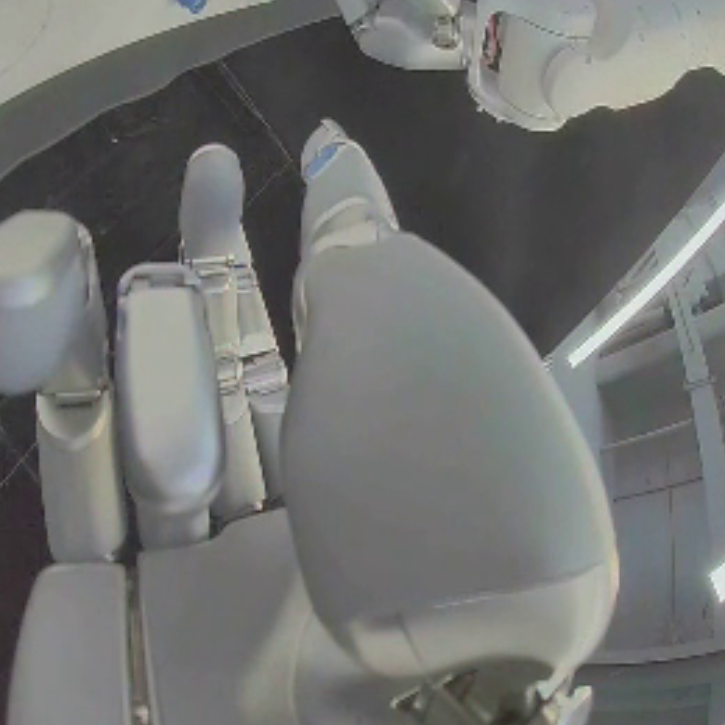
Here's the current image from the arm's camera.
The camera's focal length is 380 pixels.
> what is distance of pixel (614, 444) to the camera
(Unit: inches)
About 98.4 inches from the camera.
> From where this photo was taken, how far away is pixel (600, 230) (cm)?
Approximately 102.7 centimeters.
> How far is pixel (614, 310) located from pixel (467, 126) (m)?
Somewhere around 1.742 meters.
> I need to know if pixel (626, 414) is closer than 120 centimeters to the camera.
nope
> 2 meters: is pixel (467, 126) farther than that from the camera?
nope
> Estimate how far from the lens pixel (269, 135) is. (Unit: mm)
879 millimeters or so.
